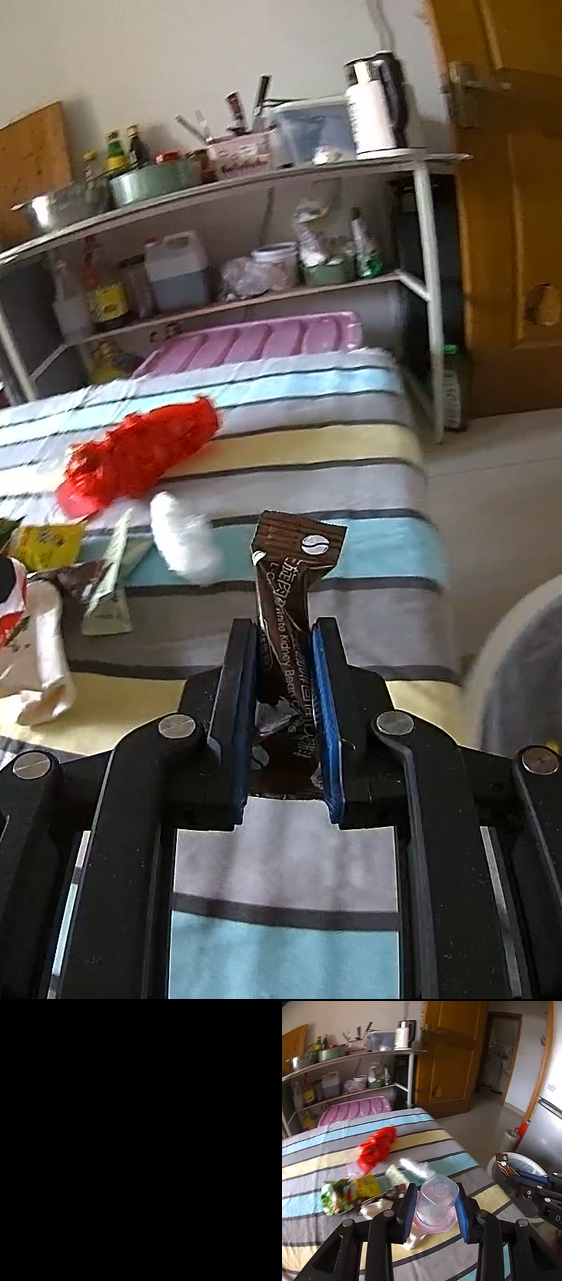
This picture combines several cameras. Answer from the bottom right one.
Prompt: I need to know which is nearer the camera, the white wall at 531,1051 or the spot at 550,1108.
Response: The spot at 550,1108, it seems.

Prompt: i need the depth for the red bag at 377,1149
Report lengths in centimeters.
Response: The camera is 24.1 centimeters from the red bag at 377,1149.

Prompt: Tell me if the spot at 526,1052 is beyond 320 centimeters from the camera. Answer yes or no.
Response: no

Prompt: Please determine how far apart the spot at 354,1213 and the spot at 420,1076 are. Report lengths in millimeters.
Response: approx 1184 millimeters

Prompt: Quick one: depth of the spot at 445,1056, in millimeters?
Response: 1124 millimeters or so.

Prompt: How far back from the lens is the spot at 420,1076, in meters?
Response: 1.139 meters, roughly.

